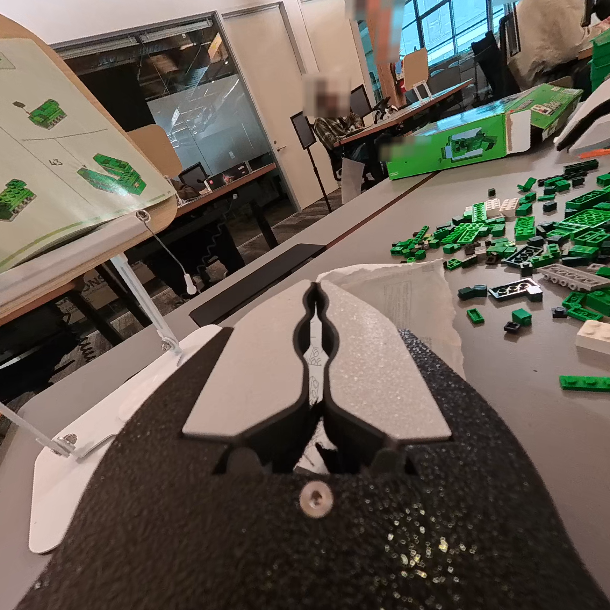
### Give me the depth of the surface at x=166, y=131.
3.28 meters, roughly.

### Give me the depth of the surface at x=289, y=4.
3.65 meters, roughly.

### Give me the depth of the surface at x=202, y=159.
3.54 meters, roughly.

